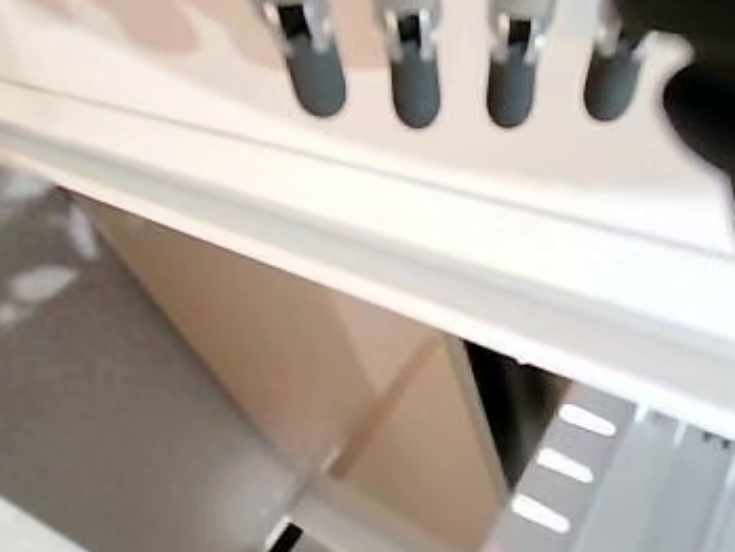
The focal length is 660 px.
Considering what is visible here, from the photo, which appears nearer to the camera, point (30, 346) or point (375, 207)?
point (375, 207)

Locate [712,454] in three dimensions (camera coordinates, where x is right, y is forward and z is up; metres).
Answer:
(0.156, 0.274, -0.081)

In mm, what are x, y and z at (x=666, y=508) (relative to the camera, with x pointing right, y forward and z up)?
(131, 269, -103)

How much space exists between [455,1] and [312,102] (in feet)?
0.212

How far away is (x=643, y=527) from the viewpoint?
269 mm

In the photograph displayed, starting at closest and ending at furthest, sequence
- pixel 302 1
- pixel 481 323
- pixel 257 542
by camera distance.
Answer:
pixel 302 1 < pixel 481 323 < pixel 257 542

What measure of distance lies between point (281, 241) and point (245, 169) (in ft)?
0.146

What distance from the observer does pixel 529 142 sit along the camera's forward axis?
0.215m

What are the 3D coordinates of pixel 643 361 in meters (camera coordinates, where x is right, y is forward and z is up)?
(0.097, 0.219, -0.030)

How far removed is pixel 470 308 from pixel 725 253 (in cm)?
10.4

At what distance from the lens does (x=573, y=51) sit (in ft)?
0.596

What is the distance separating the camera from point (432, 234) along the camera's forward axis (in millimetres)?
287

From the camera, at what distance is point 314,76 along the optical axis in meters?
0.157

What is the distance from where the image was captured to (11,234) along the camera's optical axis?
2.593 feet

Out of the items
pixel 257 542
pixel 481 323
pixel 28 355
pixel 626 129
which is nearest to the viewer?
pixel 626 129

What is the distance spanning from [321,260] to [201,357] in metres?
0.695

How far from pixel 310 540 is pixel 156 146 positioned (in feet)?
3.046

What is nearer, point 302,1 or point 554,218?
point 302,1

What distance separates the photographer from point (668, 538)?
10.27 inches

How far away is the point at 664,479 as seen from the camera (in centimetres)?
27.7

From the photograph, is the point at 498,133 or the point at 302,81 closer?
the point at 302,81

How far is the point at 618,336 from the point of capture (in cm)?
23.0

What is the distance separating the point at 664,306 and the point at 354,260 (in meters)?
0.150
